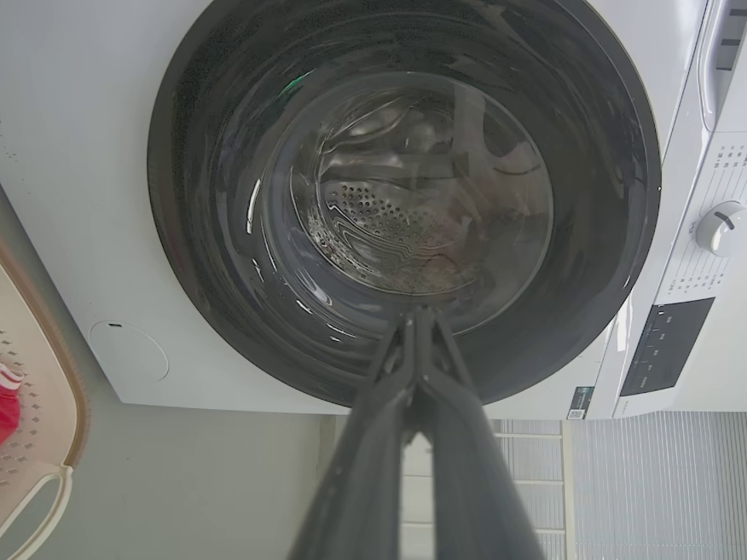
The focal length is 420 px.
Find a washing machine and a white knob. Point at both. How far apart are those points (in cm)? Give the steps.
Washing machine: at (292, 167), depth ~ 47.1 cm
White knob: at (724, 227), depth ~ 44.2 cm
Difference in the image plane ~ 47.5 cm
Depth difference = 47.1 - 44.2 = 2.9 cm
Total distance = sqrt(difference in the image plane**2 + depth difference**2) = sqrt(47.5**2 + 2.9**2) = 47.6 cm
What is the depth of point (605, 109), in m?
0.361
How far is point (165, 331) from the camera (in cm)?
55.3
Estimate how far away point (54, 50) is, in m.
0.371
